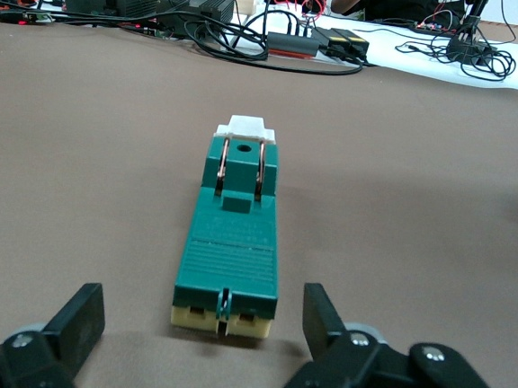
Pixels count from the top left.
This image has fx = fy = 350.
> Width across the load switch at 230,244, please. No need to be exact.
4 cm.
> I'd like the distance from the camera to the load switch at 230,244. No need to be exact.
16 cm.
